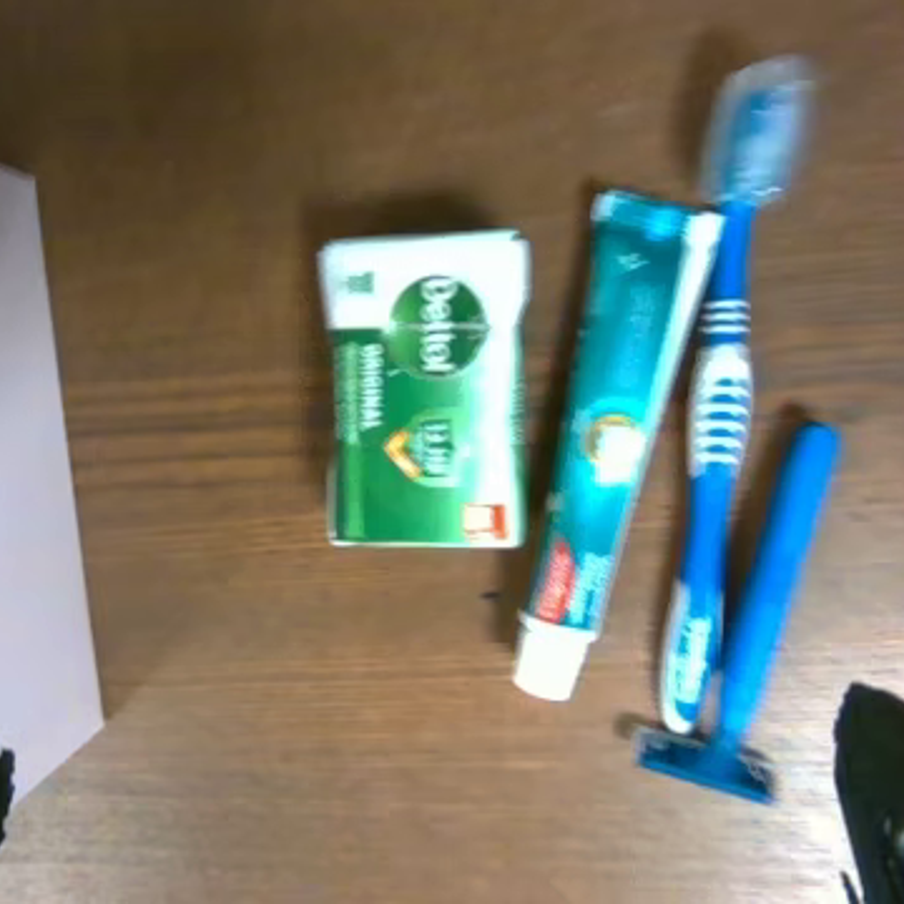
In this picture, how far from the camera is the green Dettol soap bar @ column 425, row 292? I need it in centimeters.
About 22.4 cm.

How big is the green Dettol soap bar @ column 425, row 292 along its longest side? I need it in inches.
About 3.4 in.

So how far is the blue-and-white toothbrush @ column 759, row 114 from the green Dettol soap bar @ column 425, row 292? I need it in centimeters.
About 9.9 cm.

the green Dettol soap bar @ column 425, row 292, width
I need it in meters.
About 0.052 m.

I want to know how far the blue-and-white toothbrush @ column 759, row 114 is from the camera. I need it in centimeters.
About 21.3 cm.

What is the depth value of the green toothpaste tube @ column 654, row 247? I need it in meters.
About 0.232 m.

